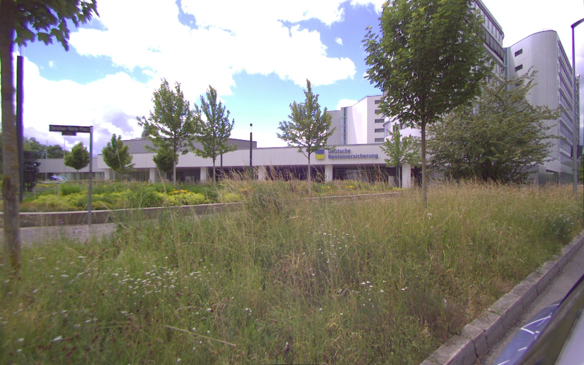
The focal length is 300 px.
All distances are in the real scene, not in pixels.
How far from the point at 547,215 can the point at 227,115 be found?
56.2ft

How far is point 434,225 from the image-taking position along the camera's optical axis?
5343mm

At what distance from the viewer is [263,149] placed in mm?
42608

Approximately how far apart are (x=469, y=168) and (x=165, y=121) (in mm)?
17471

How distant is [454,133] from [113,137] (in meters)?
31.8

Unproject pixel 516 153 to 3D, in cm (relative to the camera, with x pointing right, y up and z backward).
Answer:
(975, 104, -1292)

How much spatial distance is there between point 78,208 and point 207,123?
10.3m

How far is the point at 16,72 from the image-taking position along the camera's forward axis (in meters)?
2.76

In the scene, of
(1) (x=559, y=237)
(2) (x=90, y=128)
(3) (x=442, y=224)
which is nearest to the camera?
(3) (x=442, y=224)

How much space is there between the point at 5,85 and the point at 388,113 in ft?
27.5

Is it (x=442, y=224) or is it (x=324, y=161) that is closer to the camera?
(x=442, y=224)

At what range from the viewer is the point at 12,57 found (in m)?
2.75

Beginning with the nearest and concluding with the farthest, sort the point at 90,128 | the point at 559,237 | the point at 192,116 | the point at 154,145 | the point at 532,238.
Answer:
1. the point at 532,238
2. the point at 559,237
3. the point at 90,128
4. the point at 154,145
5. the point at 192,116

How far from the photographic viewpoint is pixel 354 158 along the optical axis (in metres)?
38.6

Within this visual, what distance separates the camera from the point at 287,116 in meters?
18.7

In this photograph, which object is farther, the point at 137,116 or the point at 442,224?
the point at 137,116

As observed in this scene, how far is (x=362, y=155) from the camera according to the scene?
3831cm

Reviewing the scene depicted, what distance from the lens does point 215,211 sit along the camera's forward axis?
5669 millimetres

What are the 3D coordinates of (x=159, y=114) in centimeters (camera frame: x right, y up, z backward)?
(-786, 380, -1846)

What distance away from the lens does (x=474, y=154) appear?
572 inches

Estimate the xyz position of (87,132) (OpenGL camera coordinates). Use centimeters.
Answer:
(-619, 139, -930)

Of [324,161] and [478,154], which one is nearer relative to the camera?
[478,154]

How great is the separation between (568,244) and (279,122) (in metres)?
14.2
